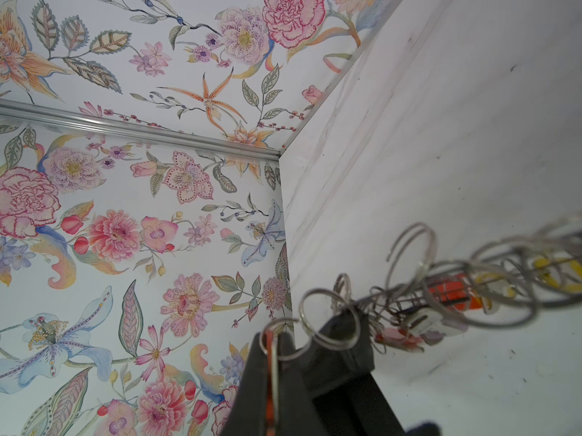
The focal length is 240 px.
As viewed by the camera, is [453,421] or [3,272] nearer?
[453,421]

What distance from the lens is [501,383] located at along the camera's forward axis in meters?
0.296

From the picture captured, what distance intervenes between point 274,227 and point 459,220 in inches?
22.57

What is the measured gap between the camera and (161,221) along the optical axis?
673mm

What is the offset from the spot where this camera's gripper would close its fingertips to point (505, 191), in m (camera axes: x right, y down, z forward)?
(0.250, -0.075, 0.202)

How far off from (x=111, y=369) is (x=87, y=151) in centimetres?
53.2

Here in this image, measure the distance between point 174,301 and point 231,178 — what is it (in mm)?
397

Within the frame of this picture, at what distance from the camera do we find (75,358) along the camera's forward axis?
1.667 feet

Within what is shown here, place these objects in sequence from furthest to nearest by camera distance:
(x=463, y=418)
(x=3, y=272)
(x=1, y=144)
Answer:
(x=1, y=144) → (x=3, y=272) → (x=463, y=418)

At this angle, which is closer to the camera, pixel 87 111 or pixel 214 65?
pixel 214 65

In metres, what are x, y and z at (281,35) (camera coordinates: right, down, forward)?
(-0.022, -0.374, 0.515)

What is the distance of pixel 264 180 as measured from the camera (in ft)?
2.873

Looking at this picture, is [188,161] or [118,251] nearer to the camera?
[118,251]

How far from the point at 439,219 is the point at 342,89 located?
358 millimetres

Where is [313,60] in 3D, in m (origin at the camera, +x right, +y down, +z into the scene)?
(0.052, -0.356, 0.580)

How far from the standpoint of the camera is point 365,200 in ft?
1.589

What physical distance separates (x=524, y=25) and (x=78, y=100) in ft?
2.883

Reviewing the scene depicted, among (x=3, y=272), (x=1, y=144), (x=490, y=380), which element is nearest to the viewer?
(x=490, y=380)

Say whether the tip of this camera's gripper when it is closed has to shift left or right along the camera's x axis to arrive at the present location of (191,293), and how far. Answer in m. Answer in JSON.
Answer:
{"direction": "left", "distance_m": 0.267}

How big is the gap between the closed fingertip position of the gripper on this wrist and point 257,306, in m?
0.673

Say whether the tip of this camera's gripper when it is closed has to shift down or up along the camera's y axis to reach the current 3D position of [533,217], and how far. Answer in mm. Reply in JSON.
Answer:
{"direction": "up", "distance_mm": 47}

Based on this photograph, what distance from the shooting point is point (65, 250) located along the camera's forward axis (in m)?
0.549

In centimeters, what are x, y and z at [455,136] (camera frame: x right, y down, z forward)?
(22.1, -10.5, 34.7)

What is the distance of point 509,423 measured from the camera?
29.0 cm

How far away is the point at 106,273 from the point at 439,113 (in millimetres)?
757

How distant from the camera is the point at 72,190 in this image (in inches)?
23.15

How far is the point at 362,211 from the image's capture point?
49.0 cm
